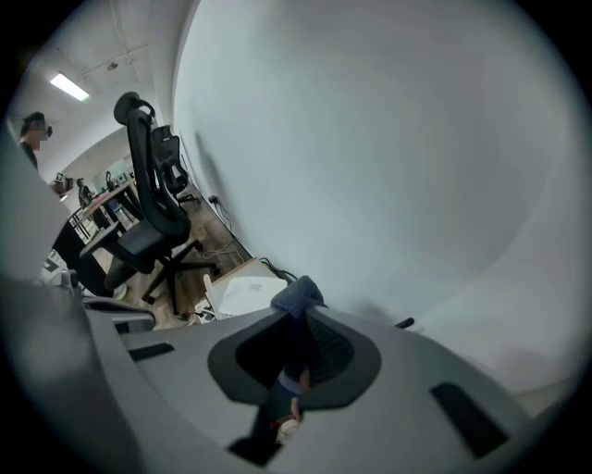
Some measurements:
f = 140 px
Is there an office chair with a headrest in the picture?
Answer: Yes, there is.
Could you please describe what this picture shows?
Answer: The picture shows a tilted wide-angle view of a room with a large pale wall, black office chairs, desks and people on the left, and a grey surface with dark openings in the foreground.
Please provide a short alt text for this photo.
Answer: A tilted fisheye view of an indoor workspace beside a plain, pale wall.
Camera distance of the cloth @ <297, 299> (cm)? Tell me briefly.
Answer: I'd estimate 9.7 cm.
